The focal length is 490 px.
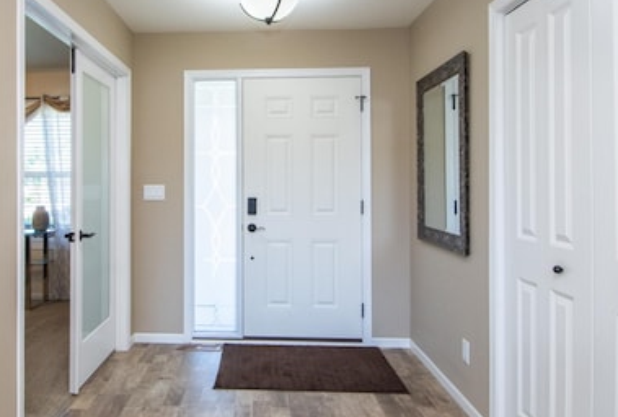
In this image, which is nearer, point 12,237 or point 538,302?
point 12,237

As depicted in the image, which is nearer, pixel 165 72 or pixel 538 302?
pixel 538 302

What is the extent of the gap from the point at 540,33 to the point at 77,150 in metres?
2.41

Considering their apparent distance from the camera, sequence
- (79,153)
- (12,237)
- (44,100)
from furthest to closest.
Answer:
(44,100)
(79,153)
(12,237)

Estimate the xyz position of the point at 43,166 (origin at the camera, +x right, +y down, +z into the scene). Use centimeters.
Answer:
(-276, -43, 475)

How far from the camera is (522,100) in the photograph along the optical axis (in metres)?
2.35

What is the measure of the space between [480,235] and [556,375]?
29.4 inches

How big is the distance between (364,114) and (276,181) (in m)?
0.86

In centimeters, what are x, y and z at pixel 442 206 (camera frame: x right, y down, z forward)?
(80, -3, 325)

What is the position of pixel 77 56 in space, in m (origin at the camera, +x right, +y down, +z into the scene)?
(-1.37, -0.91, 2.70)

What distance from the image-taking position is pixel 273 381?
3216 mm

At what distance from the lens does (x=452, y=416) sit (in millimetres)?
2915

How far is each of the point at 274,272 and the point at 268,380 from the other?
36.9 inches

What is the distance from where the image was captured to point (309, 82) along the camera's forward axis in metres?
3.87

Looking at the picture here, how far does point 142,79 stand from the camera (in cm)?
371

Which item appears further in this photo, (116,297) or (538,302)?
(116,297)

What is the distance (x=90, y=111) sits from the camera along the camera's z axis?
117 inches

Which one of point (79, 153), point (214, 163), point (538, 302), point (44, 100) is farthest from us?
point (44, 100)

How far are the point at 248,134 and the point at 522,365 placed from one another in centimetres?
237

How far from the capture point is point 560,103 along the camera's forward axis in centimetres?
209

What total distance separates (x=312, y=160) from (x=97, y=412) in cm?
230

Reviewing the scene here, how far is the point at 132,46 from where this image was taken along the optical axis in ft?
12.1

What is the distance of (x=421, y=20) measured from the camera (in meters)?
3.59
